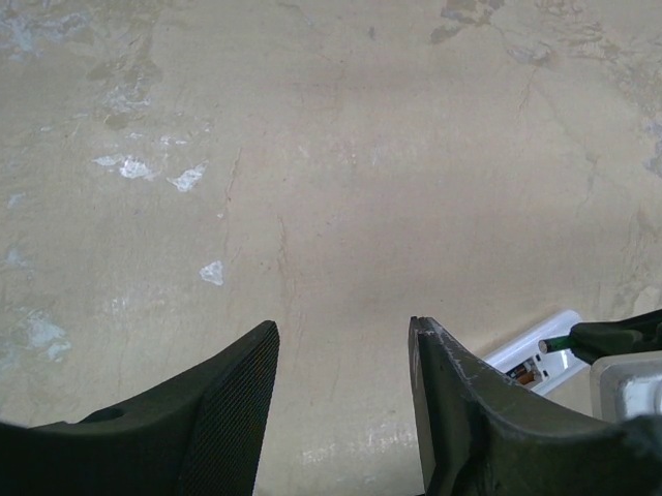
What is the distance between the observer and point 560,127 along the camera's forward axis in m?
0.388

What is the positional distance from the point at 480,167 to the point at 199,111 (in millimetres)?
228

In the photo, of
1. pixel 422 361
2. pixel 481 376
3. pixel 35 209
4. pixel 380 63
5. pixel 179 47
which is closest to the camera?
pixel 481 376

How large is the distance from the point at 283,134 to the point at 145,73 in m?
0.107

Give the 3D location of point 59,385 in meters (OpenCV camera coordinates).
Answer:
(-0.173, 0.089, 0.300)

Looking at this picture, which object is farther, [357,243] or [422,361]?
[357,243]

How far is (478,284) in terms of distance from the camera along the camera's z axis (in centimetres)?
35.4

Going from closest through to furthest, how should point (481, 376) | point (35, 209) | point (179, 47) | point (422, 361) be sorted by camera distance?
point (481, 376) → point (422, 361) → point (35, 209) → point (179, 47)

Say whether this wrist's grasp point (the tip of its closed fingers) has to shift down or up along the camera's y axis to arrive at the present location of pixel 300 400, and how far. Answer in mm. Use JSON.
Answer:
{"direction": "down", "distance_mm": 84}

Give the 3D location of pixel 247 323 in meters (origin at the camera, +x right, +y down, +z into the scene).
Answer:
(-0.058, 0.054, 0.322)

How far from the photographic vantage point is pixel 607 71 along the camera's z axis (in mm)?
405

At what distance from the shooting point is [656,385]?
0.439ft

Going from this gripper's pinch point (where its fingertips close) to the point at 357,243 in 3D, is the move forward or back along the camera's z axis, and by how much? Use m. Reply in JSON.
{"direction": "forward", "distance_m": 0.195}

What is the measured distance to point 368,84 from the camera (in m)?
0.363

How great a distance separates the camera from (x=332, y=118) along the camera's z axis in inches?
13.92

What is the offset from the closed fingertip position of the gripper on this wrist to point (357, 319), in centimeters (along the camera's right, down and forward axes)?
(1.4, 2.9, 18.6)

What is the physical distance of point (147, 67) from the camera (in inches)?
13.26

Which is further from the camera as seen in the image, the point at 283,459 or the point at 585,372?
the point at 585,372

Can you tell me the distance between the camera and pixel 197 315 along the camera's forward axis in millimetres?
318

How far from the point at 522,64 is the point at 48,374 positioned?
44.3 cm

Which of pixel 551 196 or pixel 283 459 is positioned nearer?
pixel 283 459

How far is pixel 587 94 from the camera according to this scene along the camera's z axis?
0.398m

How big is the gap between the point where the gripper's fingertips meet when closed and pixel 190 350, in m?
0.200

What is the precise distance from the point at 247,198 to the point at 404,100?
0.502ft

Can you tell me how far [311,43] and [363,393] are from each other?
0.907 feet

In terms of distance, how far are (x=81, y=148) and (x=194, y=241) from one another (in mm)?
99

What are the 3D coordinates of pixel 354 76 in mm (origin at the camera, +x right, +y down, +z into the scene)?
(20, -139, 362)
